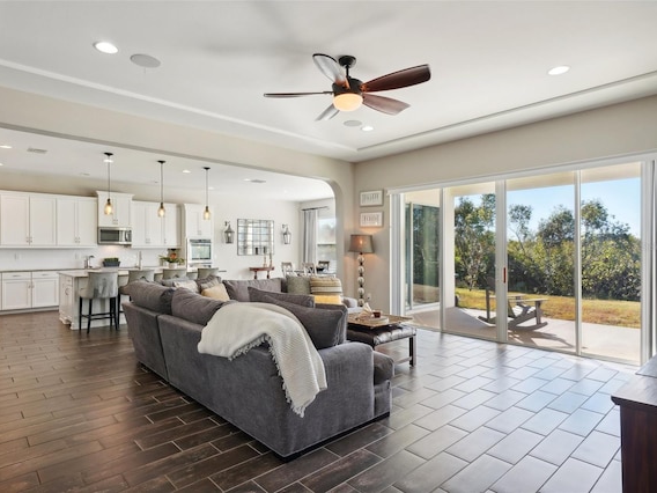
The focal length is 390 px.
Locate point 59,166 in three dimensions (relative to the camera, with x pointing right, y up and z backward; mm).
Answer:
(-5327, 1591, -7409)

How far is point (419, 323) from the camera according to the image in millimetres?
6805

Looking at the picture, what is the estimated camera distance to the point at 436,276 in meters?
6.53

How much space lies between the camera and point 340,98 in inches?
127

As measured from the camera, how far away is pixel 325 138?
5.84 metres

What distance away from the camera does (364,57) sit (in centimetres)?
343

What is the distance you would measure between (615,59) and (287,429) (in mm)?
4158

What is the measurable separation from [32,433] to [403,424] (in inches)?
109

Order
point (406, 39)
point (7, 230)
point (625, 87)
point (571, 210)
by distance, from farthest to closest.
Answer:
point (7, 230)
point (571, 210)
point (625, 87)
point (406, 39)

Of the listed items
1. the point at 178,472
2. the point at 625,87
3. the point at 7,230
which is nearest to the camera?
the point at 178,472

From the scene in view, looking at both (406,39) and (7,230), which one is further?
(7,230)

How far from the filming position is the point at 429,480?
2.30 m

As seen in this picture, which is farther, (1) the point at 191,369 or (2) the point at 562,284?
(2) the point at 562,284

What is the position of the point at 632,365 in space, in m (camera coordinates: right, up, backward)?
(3.49, -1.37, -4.60)

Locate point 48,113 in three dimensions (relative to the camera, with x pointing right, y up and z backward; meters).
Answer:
(-3.01, 1.42, -4.01)

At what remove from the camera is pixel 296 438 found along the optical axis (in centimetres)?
248

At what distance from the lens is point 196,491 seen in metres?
2.14

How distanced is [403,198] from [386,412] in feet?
14.6

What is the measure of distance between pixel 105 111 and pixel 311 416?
13.5 feet

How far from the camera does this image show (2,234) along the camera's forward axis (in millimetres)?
7527

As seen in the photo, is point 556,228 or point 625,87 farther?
point 556,228

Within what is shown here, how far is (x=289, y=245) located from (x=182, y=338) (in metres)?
9.77

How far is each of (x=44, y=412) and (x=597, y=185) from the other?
20.7 feet
